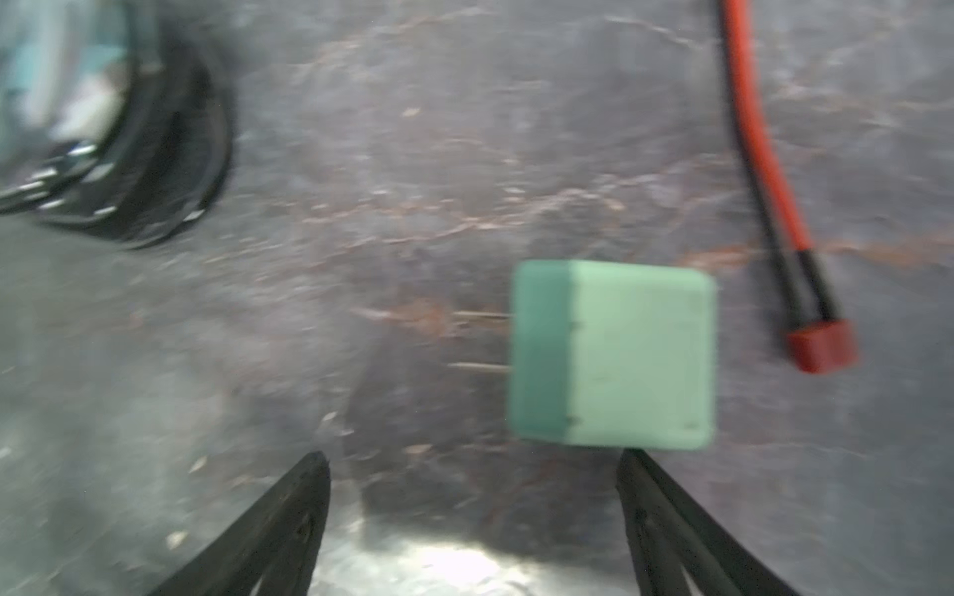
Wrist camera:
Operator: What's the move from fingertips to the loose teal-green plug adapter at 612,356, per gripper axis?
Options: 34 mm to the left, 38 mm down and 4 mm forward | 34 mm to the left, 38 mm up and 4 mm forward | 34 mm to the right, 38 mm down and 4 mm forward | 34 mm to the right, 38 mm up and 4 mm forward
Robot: 34 mm to the right, 38 mm up and 4 mm forward
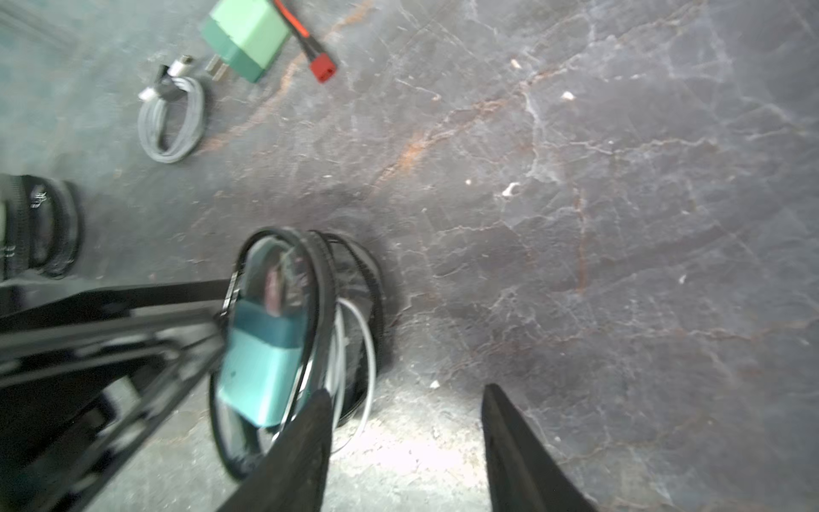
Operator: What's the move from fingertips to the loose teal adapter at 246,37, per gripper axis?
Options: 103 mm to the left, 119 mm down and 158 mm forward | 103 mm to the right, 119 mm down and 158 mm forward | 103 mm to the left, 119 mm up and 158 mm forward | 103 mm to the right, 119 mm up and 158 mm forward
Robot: 103 mm to the left, 119 mm up and 158 mm forward
